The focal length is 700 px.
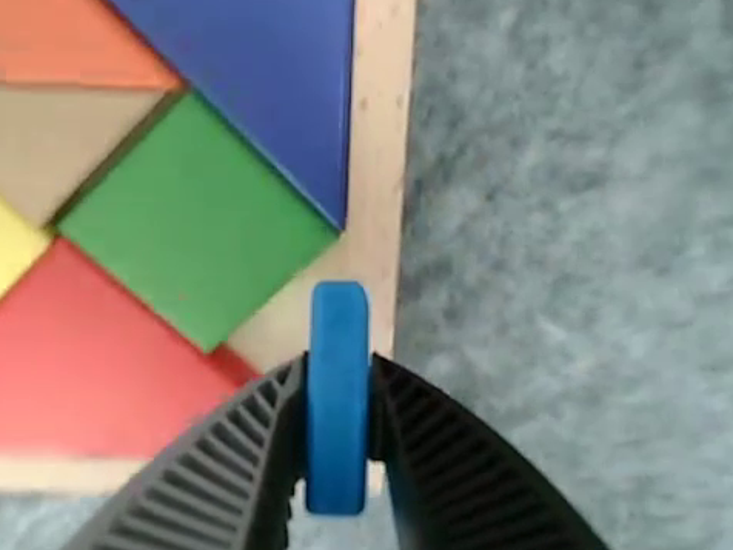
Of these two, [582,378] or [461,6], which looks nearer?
[461,6]

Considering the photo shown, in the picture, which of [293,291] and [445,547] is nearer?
[445,547]

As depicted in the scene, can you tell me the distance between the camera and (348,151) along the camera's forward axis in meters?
0.12

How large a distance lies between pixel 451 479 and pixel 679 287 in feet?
0.23

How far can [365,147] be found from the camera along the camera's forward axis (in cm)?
11.4

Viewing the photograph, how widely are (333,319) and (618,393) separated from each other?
0.07 meters

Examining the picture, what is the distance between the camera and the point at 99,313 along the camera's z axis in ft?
0.42

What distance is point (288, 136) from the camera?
11.5cm

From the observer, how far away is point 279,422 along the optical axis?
10.3 cm

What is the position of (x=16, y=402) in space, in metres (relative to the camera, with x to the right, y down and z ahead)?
(-0.068, 0.025, 0.139)

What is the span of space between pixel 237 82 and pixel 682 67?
0.243ft

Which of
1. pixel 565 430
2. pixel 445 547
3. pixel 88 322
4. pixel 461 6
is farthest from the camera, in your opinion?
pixel 565 430

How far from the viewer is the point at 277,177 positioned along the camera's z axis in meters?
0.12

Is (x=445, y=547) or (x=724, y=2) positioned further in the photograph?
(x=724, y=2)

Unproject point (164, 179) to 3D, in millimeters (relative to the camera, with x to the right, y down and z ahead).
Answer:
(-34, -16, 117)

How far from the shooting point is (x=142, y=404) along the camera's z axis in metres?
0.14

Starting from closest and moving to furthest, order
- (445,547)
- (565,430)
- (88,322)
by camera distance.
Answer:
(445,547)
(88,322)
(565,430)

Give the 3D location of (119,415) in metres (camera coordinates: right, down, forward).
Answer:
(-0.049, 0.028, 0.141)

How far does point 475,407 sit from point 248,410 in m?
0.06

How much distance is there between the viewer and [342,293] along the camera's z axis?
10.6 centimetres

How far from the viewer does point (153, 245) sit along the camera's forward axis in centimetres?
12.2

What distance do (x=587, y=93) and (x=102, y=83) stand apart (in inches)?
3.12

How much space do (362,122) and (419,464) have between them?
54mm
